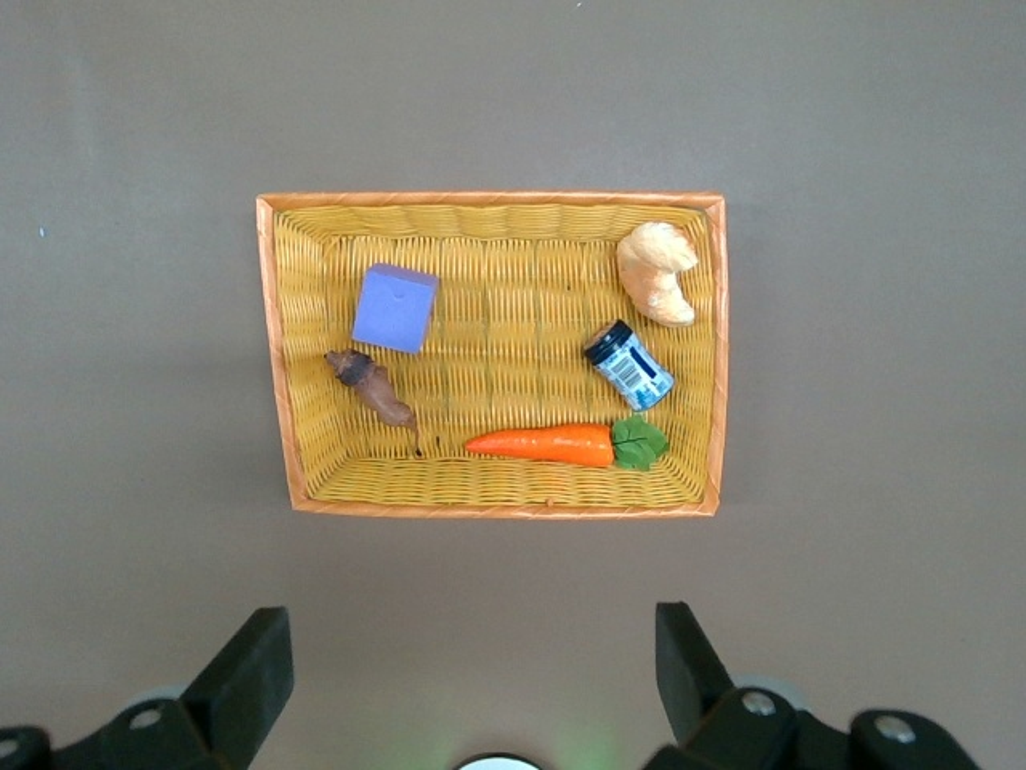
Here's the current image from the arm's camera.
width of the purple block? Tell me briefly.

That'd be about 6.3 cm.

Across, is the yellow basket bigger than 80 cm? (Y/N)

N

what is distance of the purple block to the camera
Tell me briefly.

Somewhere near 52.7 cm.

